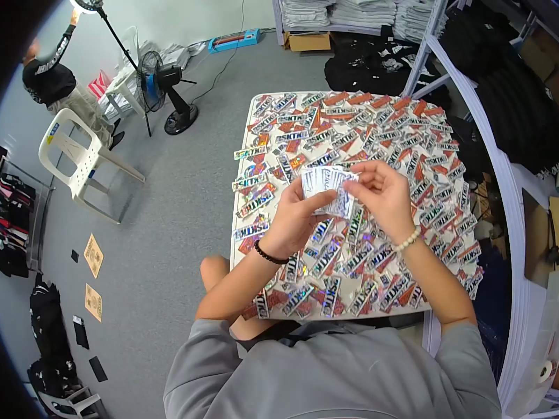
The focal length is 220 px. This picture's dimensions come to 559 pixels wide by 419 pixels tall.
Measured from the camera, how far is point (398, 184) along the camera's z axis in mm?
246

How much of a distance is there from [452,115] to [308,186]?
126.6cm

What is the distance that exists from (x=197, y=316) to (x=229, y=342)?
3.08 inches

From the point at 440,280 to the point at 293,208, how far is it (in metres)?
0.243

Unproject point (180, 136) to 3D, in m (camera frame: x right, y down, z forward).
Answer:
(-0.673, -0.483, 1.265)

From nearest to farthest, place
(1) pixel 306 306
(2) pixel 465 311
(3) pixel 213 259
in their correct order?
1. (2) pixel 465 311
2. (1) pixel 306 306
3. (3) pixel 213 259

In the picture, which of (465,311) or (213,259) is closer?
(465,311)

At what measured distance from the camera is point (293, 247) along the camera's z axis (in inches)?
11.63

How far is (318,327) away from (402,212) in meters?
0.351

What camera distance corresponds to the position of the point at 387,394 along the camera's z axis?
12.5 centimetres

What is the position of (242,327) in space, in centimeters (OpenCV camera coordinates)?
(-10.0, 29.3, 47.5)

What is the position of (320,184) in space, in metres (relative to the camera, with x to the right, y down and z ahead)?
(0.058, -0.037, 0.304)

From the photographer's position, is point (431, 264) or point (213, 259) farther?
point (213, 259)

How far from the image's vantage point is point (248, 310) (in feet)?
1.319

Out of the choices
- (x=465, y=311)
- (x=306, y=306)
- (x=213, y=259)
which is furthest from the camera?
(x=213, y=259)

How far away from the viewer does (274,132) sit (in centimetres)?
52.4

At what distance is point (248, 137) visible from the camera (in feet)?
1.746

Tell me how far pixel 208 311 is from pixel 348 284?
272 millimetres

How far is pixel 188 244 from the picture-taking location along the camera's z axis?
3.375ft

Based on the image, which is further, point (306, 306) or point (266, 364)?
point (306, 306)

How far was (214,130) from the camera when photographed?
121.2cm

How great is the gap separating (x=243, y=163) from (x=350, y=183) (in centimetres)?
30.1

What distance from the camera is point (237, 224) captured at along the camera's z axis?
46.7 centimetres
